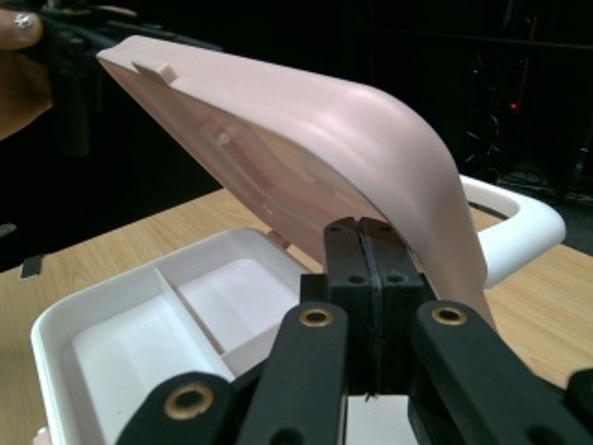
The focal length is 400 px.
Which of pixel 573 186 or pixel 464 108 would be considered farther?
pixel 573 186

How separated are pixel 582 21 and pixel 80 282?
187.0 cm

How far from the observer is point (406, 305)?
77mm

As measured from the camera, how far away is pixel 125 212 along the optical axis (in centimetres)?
108.1

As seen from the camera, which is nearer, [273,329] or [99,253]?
[273,329]

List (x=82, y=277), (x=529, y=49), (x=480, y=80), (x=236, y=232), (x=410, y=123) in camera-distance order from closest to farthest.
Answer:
(x=410, y=123), (x=236, y=232), (x=82, y=277), (x=529, y=49), (x=480, y=80)

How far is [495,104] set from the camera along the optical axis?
181.5cm

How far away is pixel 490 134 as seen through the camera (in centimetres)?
183.1

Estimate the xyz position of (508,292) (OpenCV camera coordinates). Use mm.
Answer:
(223, 73, 409)

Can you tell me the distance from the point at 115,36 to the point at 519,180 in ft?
6.607

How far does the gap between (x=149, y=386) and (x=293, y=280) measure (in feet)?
0.357

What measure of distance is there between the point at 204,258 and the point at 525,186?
6.337 ft

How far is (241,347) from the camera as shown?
224 mm

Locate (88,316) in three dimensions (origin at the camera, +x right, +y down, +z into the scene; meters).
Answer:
(-0.138, 0.062, 0.276)

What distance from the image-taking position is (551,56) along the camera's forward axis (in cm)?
101.2

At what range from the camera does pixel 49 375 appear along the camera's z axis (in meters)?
0.216

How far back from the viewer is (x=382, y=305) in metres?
0.077
